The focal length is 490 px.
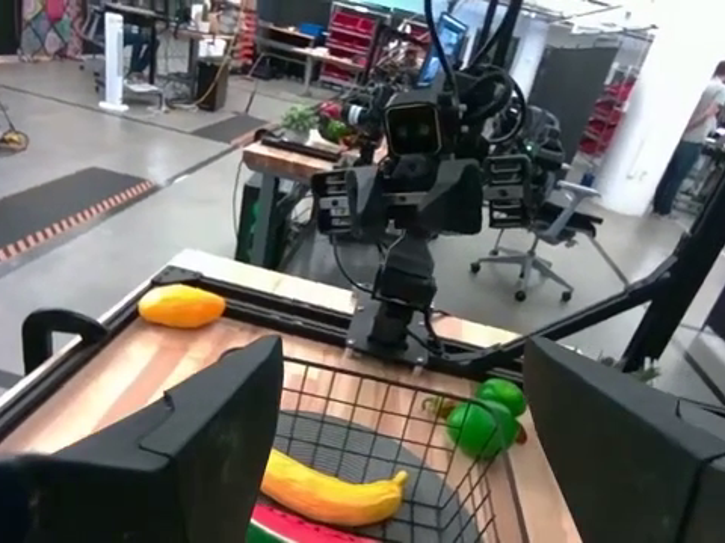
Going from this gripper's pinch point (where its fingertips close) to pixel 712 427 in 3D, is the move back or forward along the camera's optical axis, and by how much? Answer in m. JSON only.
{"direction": "back", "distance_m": 0.045}

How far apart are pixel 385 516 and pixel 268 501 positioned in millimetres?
118

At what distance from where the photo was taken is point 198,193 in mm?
3480

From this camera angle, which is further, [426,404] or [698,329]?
[698,329]

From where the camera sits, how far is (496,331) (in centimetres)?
85.4

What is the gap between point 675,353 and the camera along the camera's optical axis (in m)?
2.785

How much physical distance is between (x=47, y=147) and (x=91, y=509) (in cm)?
440.4

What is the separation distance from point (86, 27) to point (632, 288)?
21.364 ft

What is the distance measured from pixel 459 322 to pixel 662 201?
4.967m

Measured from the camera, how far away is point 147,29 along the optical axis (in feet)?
16.815

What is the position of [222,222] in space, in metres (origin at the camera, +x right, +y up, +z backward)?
(-0.896, 0.315, -3.152)

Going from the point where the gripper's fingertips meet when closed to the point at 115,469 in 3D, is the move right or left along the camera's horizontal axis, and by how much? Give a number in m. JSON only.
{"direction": "left", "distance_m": 0.036}

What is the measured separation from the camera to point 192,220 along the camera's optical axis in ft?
10.112

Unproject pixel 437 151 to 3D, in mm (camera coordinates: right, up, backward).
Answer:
(63, 102, -415)

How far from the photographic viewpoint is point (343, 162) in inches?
69.36

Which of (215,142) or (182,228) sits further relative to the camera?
(215,142)

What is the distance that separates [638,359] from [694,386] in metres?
2.317

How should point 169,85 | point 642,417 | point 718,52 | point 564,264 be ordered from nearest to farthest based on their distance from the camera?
point 642,417, point 564,264, point 718,52, point 169,85

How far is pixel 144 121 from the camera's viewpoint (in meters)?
4.857

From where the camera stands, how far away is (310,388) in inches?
25.35

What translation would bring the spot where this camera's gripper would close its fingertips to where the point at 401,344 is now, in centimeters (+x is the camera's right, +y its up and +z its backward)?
(4.6, -9.0, -62.2)

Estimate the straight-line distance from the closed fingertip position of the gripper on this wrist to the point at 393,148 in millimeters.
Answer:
341

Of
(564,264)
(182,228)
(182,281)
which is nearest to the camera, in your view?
(182,281)

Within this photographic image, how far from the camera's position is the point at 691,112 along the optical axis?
4407 millimetres

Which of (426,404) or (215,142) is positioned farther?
(215,142)

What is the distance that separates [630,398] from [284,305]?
2.410 ft

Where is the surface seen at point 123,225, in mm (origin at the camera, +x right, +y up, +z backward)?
(-1379, 265, -2824)
